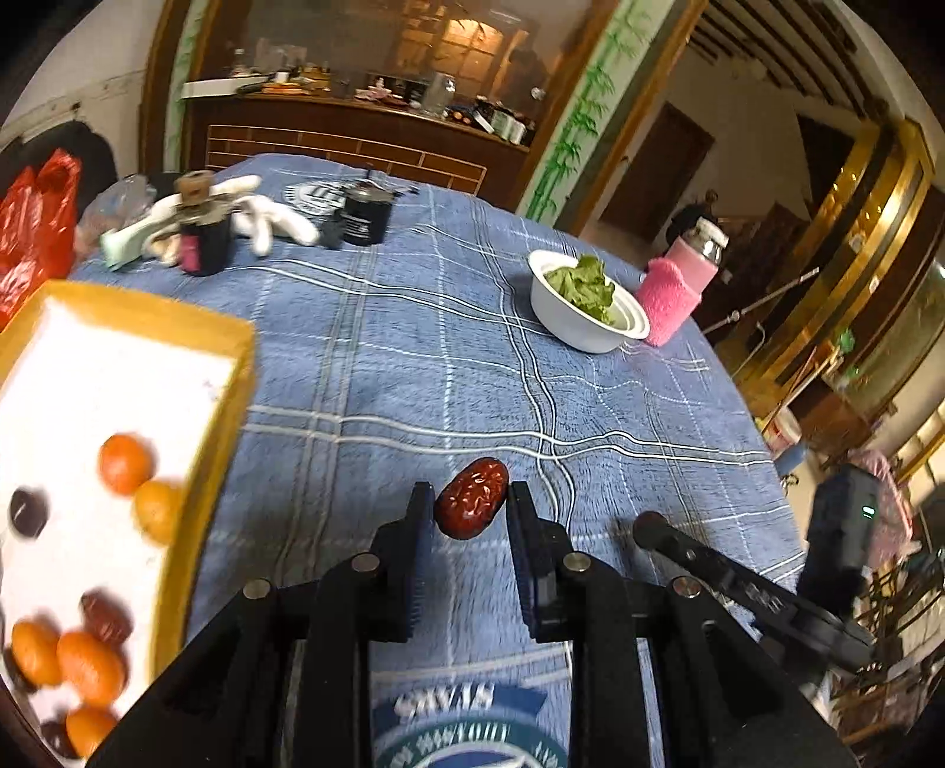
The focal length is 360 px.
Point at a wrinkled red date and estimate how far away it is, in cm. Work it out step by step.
Position in the image: (473, 498)
Edge pixels: (453, 479), (494, 518)
Apparent size = sqrt((494 - 453)^2 + (518 - 479)^2) = 57 px
Real size: about 2.3 cm
Distance = focal length * real size / apparent size = 360 * 2.3 / 57 = 14.5 cm
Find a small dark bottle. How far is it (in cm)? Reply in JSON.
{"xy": [204, 237], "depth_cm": 22.1}
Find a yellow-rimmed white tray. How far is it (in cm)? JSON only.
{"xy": [231, 378], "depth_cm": 15.7}
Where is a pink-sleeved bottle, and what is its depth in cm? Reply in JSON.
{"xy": [680, 284], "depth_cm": 37.7}
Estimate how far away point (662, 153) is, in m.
3.402
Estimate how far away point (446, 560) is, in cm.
17.9
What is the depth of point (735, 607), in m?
0.210
